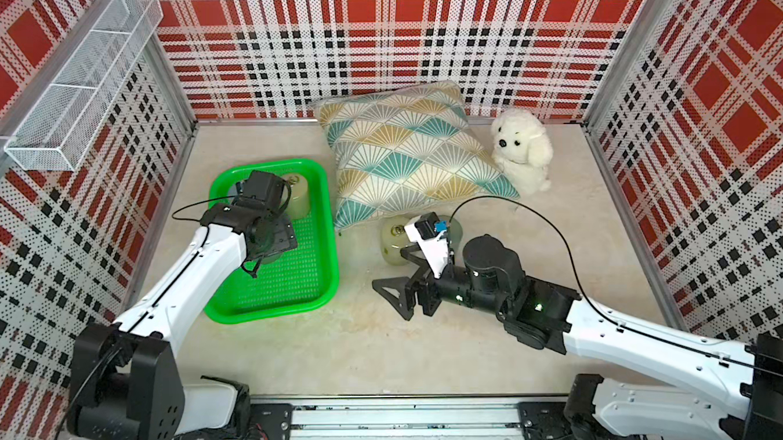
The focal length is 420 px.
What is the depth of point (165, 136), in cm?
116.8
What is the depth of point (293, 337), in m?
0.863
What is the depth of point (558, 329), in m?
0.532
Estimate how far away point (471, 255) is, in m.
0.572
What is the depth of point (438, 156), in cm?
95.4
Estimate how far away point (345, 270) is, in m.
0.937
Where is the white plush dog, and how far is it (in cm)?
(522, 145), 93.7 cm
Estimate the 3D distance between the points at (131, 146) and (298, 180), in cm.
40.7
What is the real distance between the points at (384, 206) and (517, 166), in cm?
33.4
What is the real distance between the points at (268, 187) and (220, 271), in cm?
17.3
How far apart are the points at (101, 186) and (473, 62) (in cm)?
93.8
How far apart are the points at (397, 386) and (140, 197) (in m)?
0.741
